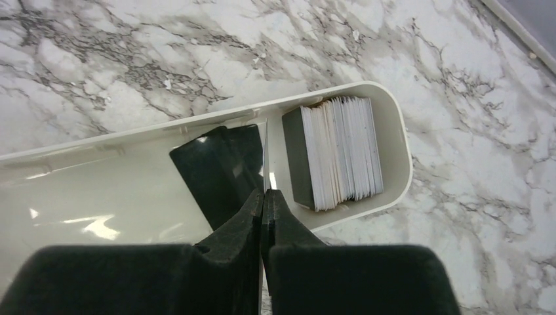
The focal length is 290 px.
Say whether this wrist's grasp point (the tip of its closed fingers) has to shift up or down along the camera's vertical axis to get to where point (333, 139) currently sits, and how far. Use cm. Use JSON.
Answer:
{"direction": "up", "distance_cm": 3.5}

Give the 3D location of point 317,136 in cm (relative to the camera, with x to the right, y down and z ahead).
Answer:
(3.0, -1.9, 23.5)

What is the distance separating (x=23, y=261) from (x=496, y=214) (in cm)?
50.7

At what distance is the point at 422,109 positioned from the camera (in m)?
0.337

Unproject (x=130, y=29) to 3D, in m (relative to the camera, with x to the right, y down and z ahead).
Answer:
(-0.130, -0.114, 0.246)

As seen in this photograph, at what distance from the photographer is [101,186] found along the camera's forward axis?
236 millimetres

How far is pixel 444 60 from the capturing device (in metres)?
0.347

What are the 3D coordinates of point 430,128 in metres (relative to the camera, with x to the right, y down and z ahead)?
(0.181, -0.037, 0.340)

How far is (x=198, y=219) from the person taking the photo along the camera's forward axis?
25.7 centimetres

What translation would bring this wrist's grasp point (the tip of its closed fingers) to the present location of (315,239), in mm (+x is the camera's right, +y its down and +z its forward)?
(17, 4, -68)

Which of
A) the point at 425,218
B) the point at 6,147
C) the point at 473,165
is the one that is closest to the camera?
the point at 6,147

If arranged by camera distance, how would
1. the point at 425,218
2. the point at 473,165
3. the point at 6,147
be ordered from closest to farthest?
the point at 6,147 < the point at 425,218 < the point at 473,165

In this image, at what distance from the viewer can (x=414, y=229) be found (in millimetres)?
331

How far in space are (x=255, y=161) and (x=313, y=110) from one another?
0.245ft

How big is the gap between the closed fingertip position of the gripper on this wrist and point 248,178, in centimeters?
12.1

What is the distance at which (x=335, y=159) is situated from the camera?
0.784 feet

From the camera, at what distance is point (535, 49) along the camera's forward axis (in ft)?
1.294

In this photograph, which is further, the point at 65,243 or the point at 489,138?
the point at 489,138

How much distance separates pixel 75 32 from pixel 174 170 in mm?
139

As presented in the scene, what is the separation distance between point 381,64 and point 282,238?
295mm

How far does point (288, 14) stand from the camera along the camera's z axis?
11.38 inches

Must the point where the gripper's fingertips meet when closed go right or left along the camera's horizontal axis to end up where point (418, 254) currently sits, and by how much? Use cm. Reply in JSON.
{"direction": "right", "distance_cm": 2.3}

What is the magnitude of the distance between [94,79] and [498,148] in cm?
46.8

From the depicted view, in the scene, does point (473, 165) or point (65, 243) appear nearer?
point (65, 243)

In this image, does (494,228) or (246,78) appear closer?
(246,78)

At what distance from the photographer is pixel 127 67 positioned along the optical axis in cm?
24.5

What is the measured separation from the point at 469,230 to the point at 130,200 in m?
0.389
